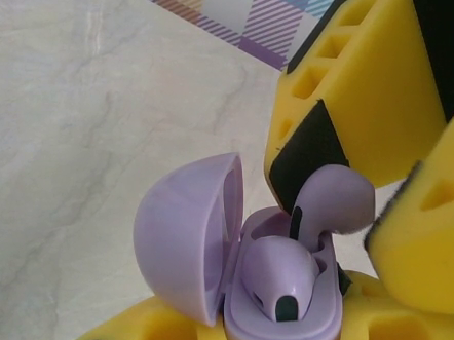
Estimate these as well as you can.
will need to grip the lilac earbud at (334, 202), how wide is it Maybe 1.8 centimetres.
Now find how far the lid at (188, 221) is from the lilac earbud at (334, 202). My estimate is 3.0 centimetres.
